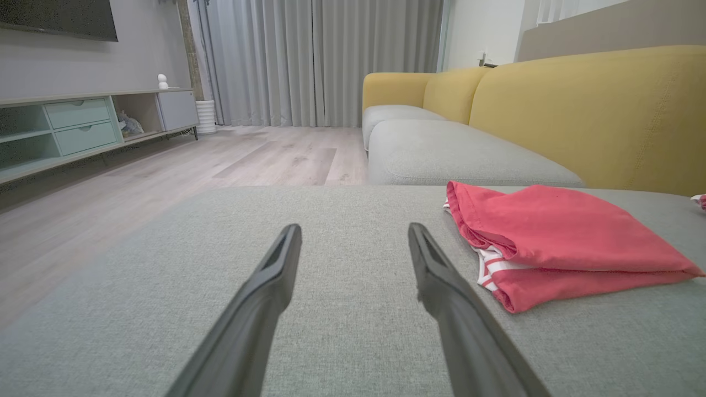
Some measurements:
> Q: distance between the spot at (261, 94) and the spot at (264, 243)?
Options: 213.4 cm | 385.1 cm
385.1 cm
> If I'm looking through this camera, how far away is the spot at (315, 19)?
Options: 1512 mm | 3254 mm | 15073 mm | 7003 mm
3254 mm
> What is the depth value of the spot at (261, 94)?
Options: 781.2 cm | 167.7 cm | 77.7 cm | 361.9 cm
361.9 cm
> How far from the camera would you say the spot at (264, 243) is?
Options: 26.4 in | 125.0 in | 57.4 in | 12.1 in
12.1 in
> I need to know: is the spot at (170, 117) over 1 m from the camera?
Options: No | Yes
Yes
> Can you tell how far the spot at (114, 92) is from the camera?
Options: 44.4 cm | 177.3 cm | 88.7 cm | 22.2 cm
177.3 cm
